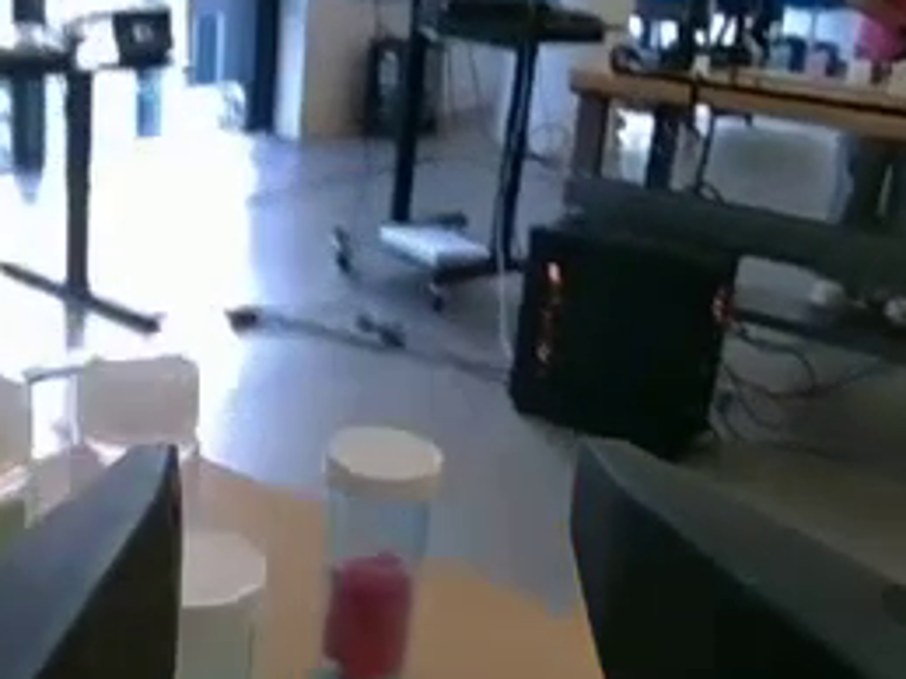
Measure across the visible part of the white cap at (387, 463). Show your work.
Real size ≈ 2.6 cm
Edges: (327, 463), (442, 463)
Apparent size = 442 − 327 = 115 px
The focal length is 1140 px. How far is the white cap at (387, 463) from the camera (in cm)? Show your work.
Depth = focal length × real size / apparent size = 1140 × 2.6 / 115 = 25.8 cm
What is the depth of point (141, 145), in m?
5.249
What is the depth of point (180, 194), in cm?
469.8
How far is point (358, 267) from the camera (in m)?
3.928
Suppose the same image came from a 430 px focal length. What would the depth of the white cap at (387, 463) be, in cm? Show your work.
Depth = focal length × real size / apparent size = 430 × 2.6 / 115 = 9.7 cm
